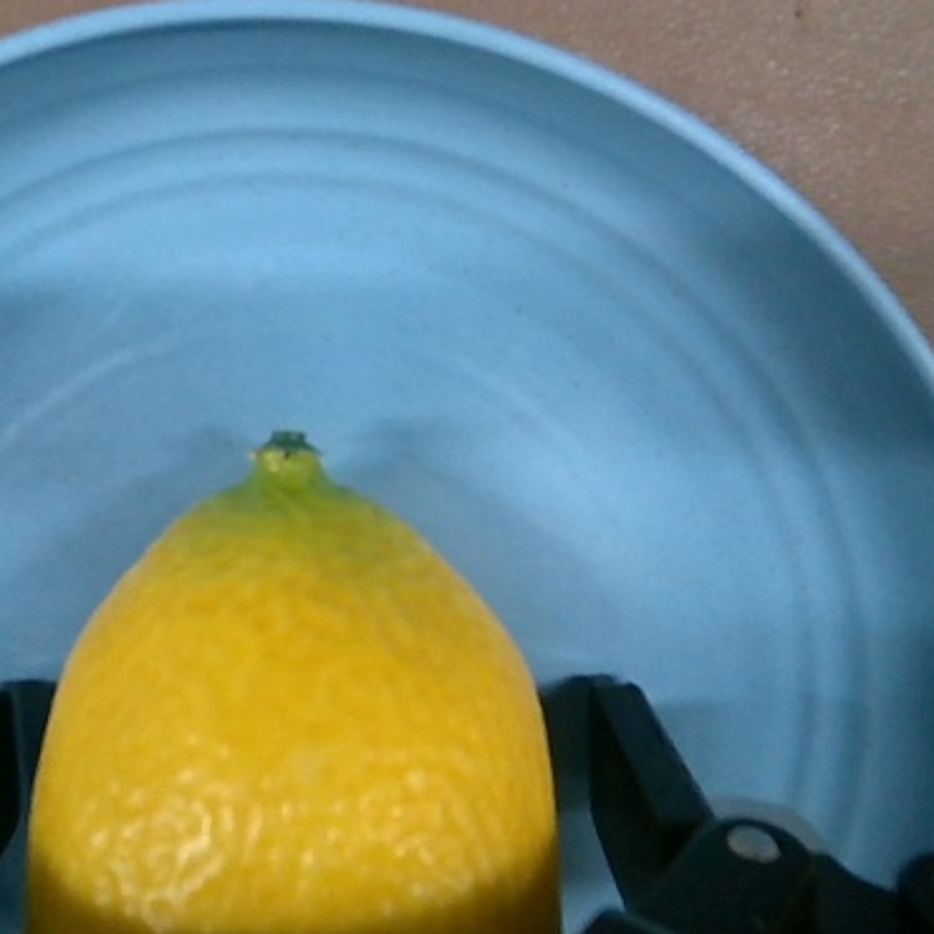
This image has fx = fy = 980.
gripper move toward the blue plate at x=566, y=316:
right: 4 centimetres, up: 7 centimetres, back: 2 centimetres
